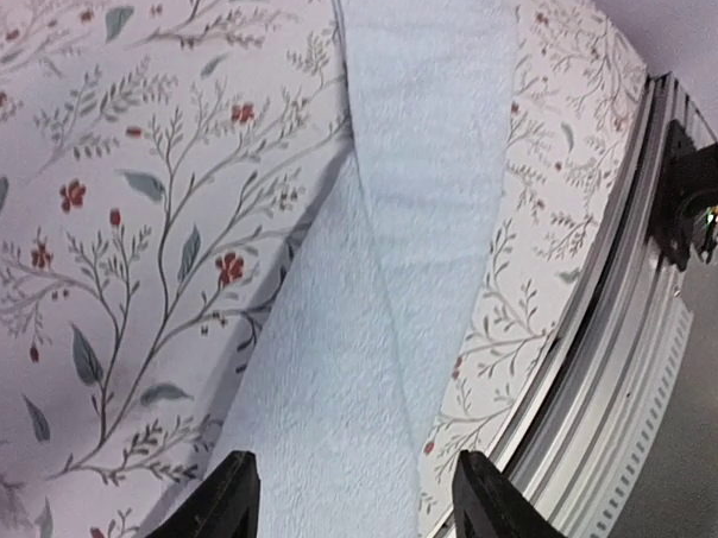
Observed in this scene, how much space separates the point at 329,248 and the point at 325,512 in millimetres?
139

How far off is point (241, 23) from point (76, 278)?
0.182 m

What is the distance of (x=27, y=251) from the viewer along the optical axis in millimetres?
161

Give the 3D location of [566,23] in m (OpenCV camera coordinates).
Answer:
(0.219, -0.258, 0.333)

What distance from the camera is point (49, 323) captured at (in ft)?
0.527

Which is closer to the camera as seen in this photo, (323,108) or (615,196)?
(323,108)

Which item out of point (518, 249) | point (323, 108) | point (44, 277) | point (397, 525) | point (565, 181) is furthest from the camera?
point (565, 181)

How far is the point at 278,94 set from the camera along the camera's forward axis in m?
0.219

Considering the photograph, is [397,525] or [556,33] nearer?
[397,525]

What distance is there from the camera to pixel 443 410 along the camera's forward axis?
8.65 inches

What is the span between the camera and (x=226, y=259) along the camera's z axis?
19.6cm

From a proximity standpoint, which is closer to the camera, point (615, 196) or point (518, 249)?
point (518, 249)

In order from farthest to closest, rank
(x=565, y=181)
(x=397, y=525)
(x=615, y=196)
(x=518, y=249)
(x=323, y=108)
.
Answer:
1. (x=615, y=196)
2. (x=565, y=181)
3. (x=518, y=249)
4. (x=323, y=108)
5. (x=397, y=525)

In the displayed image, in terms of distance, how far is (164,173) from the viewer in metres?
0.192

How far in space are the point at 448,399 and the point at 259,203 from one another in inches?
5.97

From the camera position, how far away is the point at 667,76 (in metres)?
0.418

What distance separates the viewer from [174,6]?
0.206 metres

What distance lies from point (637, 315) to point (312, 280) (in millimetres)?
277

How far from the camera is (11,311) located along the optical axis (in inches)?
6.06

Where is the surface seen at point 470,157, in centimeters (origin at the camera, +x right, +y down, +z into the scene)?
(7.3, -7.4, 25.4)

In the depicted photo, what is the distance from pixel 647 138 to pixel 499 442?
1.177 feet

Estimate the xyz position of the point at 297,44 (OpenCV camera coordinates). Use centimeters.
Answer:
(-3.9, -14.2, 22.8)

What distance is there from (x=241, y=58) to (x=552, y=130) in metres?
0.238
